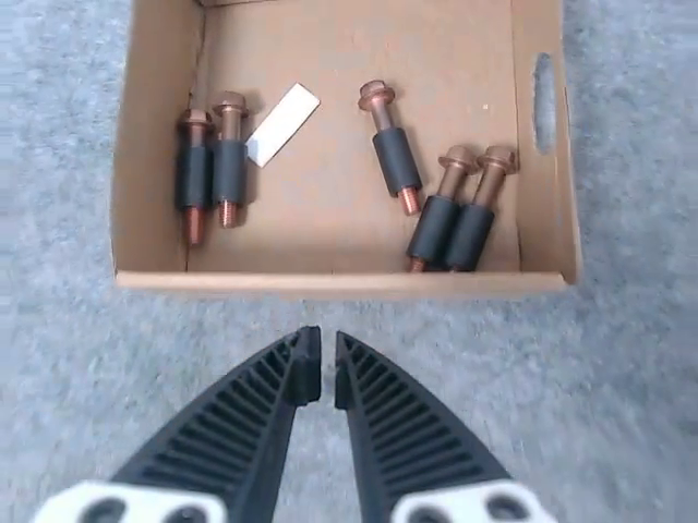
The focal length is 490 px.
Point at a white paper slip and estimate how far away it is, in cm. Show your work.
Location: (281, 125)
Edges: (250, 158), (310, 91)
Apparent size = √((310 - 250)² + (158 - 91)²) = 90 px
True size ≈ 5.2 cm
Distance = focal length × true size / apparent size = 490 × 5.2 / 90 = 28.3 cm
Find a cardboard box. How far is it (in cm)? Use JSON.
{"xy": [327, 283], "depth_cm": 19.7}
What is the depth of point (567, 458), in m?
0.242
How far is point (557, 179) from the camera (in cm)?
21.0
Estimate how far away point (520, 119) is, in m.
0.264
